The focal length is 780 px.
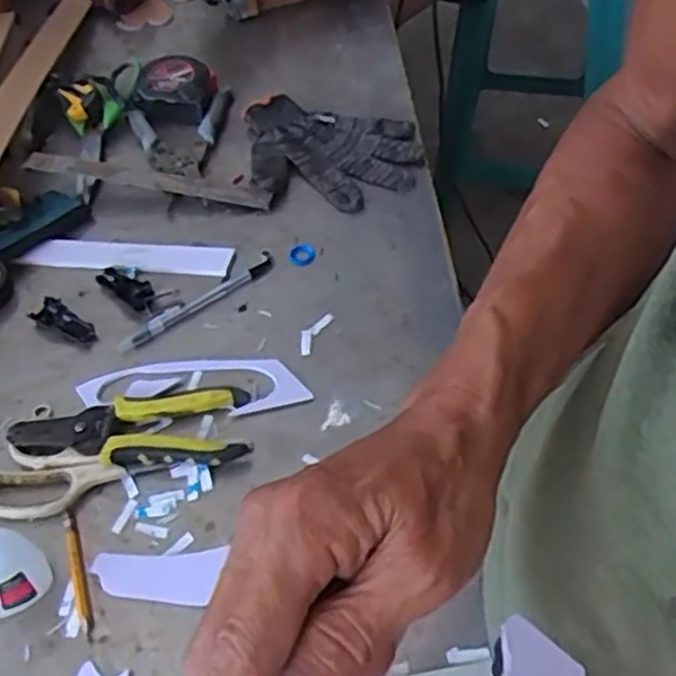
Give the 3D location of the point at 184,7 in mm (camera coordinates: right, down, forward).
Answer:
(-208, -448, 1002)

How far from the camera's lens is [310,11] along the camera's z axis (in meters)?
1.00

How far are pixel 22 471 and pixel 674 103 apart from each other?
0.48 m

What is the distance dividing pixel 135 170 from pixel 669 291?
0.58 meters

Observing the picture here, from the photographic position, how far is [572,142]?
0.40 metres

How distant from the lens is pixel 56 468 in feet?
1.85

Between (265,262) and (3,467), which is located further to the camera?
(265,262)

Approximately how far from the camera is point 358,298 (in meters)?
0.66

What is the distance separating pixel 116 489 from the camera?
1.854 feet

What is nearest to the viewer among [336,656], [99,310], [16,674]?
[336,656]

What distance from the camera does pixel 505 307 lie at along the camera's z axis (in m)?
0.33

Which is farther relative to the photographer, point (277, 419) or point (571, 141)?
point (277, 419)

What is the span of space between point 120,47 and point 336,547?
0.87m

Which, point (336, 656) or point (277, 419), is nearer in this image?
point (336, 656)

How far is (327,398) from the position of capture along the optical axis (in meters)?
0.60

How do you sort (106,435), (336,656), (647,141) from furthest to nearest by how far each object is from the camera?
1. (106,435)
2. (647,141)
3. (336,656)

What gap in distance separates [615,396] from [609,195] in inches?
4.43

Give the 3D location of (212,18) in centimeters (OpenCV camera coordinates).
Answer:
(-16.9, -43.2, 100.2)

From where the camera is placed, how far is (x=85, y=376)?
623 millimetres

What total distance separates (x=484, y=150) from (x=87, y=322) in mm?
1443

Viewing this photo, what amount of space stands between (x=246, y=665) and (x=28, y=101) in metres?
0.77

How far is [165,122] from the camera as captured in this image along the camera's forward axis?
0.82 meters

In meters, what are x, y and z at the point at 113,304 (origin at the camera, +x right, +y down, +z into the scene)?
(-0.196, -0.031, 0.668)
